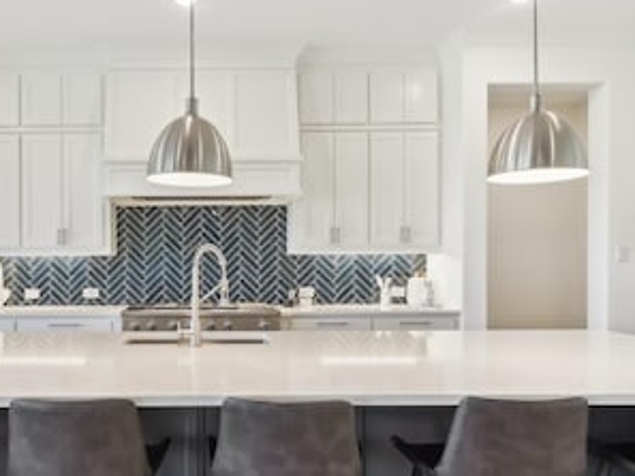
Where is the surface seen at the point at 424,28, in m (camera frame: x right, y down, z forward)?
(0.64, -1.33, 4.45)

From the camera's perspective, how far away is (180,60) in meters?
4.47

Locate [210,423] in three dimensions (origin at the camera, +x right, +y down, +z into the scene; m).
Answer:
(-0.37, 0.63, 2.18)

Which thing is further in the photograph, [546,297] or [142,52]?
[546,297]

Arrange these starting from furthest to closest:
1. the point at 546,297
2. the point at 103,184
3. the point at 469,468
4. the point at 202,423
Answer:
the point at 546,297 → the point at 103,184 → the point at 202,423 → the point at 469,468

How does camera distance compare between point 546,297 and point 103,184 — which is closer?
point 103,184

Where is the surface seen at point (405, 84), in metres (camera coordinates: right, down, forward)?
(0.58, -1.08, 4.86)

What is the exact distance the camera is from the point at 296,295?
4938mm

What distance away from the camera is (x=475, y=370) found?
7.08 ft

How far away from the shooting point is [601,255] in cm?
471

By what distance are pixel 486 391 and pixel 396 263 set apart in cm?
330

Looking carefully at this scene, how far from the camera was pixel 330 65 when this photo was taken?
4.78 metres

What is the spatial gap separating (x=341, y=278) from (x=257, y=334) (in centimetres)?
199

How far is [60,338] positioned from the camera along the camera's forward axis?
276 centimetres

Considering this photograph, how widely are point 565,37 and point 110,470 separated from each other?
4.15m

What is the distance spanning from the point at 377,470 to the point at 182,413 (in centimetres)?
69

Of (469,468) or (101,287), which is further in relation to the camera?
(101,287)

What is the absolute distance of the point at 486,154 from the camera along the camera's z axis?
4693 millimetres

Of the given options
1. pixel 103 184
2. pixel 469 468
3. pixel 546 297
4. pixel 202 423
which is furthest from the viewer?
pixel 546 297

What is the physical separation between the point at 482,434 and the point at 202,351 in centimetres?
115

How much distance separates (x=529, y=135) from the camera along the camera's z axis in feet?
8.33

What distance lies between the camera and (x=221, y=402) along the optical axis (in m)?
1.67

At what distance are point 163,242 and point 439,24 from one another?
237cm
